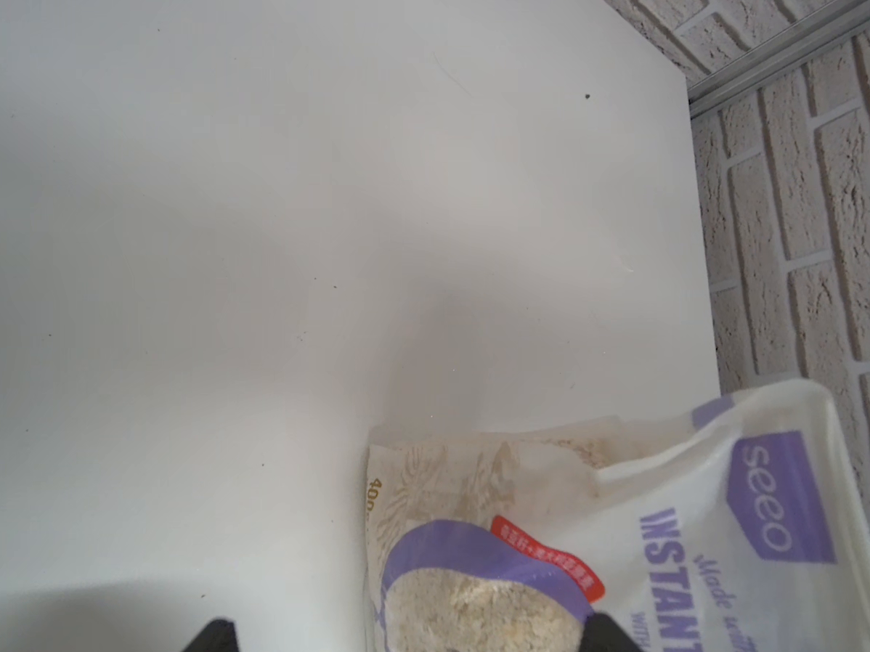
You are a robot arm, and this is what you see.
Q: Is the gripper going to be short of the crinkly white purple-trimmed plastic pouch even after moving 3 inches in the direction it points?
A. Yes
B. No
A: B
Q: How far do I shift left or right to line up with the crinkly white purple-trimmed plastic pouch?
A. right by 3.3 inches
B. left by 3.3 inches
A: A
